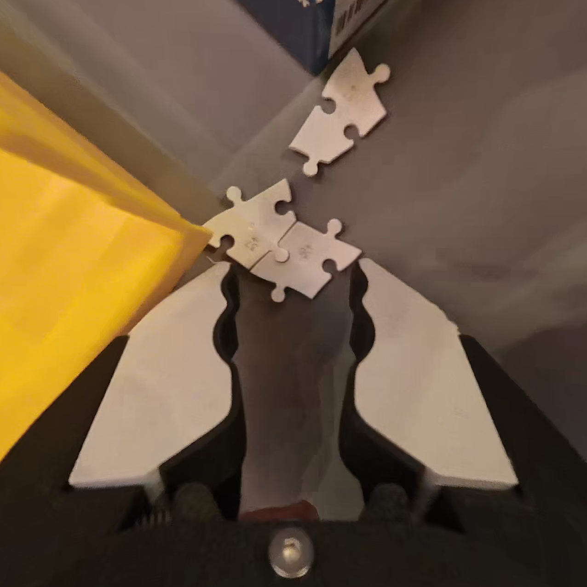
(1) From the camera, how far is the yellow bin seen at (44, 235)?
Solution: Approximately 149 millimeters
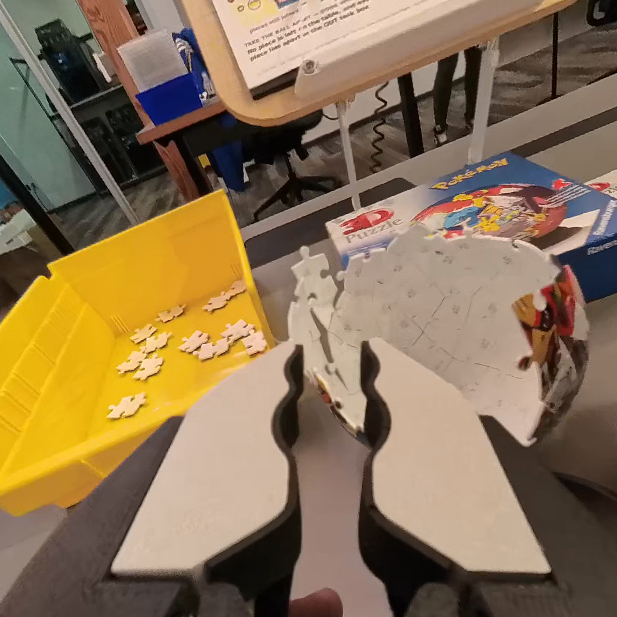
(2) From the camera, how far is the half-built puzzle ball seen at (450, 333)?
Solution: Approximately 217 millimeters
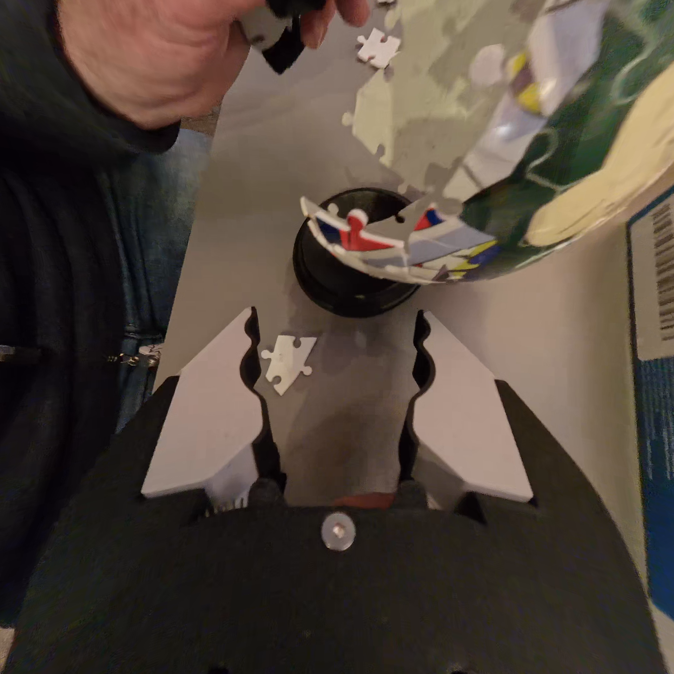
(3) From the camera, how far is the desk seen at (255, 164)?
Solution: Approximately 217 millimeters
